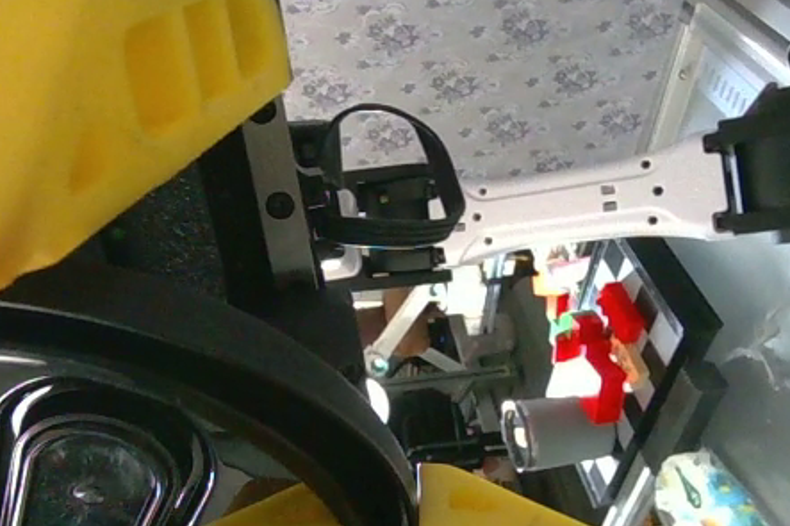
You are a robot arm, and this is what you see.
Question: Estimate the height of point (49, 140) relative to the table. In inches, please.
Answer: Its height is 16.9in.

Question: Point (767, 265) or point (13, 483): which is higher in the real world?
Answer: It's point (13, 483).

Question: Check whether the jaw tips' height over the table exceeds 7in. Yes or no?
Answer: Yes

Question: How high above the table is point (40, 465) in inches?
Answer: Its height is 17.6in.

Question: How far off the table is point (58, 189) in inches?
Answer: It's 16.9in up.

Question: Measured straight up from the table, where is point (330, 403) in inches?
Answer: Its height is 16.1in.

